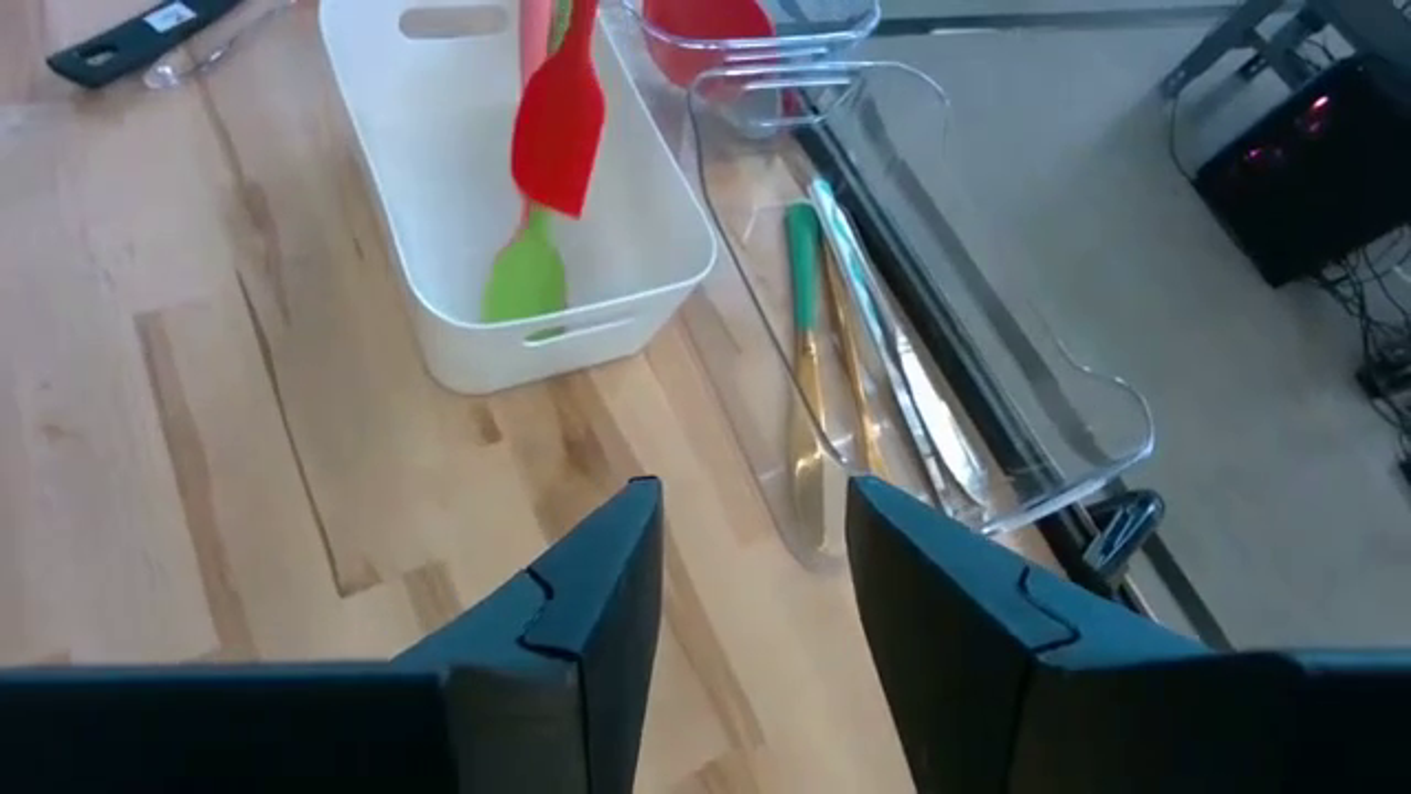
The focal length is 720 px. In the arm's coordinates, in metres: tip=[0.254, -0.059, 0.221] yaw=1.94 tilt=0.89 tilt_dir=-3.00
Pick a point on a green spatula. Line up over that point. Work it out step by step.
Green spatula: at (525, 276)
Spot straight below the gripper: (580, 683)
Offset right in the picture ≈ -0.047 m
Offset up in the picture ≈ 0.183 m
Picture right, in the arm's axes = (cos(yaw), sin(yaw)) = (cos(1.94), sin(1.94)) = (-0.361, 0.933)
Picture up, in the arm's axes = (-sin(yaw), cos(yaw)) = (-0.933, -0.361)
Move = offset right × picture right + offset up × picture up = -0.047 × (-0.361, 0.933) + 0.183 × (-0.933, -0.361) = (-0.154, -0.110) m
New position = tip + move = (0.254, -0.059) + (-0.154, -0.110) = (0.100, -0.169) m
Distance to move = √((-0.154)² + (-0.110)²) = 0.189 m
Lined up to begin with (within 0.02 m)? 0.189 ≥ 0.02, so no
